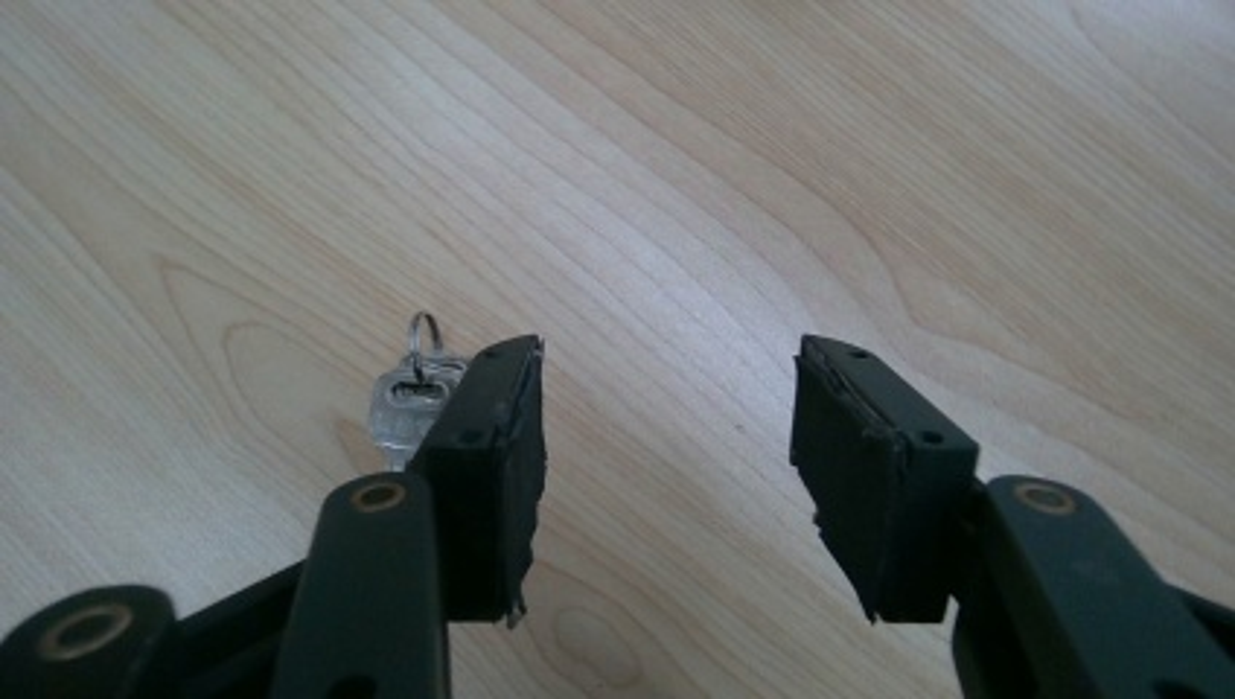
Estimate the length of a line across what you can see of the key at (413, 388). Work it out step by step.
True size ≈ 3.2 cm
Edges: (381, 446), (441, 340)
Apparent size = sqrt((441 - 381)^2 + (446 - 340)^2) = 122 px
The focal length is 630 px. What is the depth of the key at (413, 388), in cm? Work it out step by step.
Distance = focal length * true size / apparent size = 630 * 3.2 / 122 = 16.5 cm
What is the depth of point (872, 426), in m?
0.08
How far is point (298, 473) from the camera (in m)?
0.17
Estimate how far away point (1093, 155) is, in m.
0.18
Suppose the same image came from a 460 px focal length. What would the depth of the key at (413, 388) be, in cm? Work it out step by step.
Distance = focal length * true size / apparent size = 460 * 3.2 / 122 = 12.1 cm
